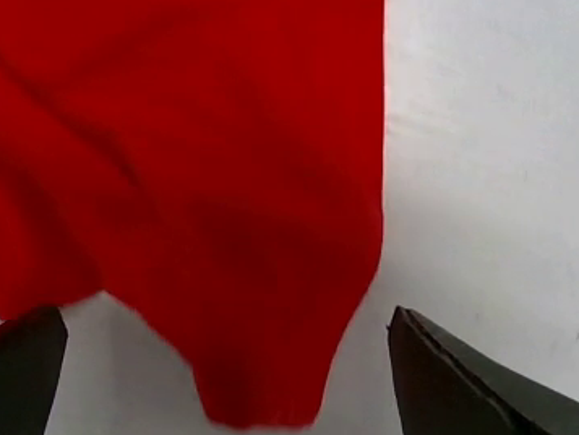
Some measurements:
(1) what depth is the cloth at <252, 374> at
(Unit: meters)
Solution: 0.181 m.
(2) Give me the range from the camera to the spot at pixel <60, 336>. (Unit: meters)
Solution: 0.146 m.
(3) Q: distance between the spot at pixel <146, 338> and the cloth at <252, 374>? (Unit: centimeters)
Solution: 3.2 cm.
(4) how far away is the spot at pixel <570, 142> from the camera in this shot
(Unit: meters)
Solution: 0.183 m.
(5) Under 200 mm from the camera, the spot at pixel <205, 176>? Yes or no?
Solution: Yes.
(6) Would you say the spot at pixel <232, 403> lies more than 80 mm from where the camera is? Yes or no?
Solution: Yes.
